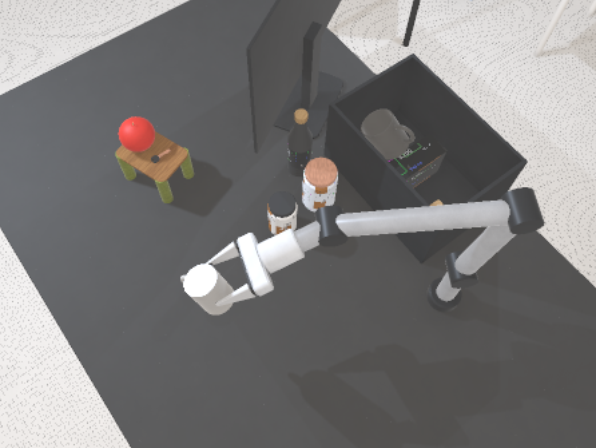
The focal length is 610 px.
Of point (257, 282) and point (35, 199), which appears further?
point (35, 199)

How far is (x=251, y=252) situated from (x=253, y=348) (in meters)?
0.287

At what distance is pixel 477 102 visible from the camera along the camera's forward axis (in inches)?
99.07

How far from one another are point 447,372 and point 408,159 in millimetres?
494

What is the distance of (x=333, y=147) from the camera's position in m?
1.512

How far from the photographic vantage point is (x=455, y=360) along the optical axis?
4.482 feet

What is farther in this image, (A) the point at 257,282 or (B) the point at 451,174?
(B) the point at 451,174

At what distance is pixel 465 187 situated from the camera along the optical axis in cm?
155.1

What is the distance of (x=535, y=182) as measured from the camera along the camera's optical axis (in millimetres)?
2356

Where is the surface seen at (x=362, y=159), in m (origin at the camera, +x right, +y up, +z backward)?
(0.151, 0.149, -1.409)

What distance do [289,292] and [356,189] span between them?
317mm

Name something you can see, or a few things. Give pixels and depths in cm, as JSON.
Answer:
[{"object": "bottle", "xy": [300, 145], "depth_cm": 142.8}, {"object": "mug", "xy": [207, 288], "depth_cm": 113.9}, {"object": "monitor", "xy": [301, 31], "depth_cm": 136.4}]

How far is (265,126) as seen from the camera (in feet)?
4.533

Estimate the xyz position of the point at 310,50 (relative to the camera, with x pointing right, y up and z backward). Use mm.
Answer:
(30, 412, -1425)

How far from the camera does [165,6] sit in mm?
2711

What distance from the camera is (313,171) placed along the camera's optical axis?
1.404 m

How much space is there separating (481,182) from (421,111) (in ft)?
0.777
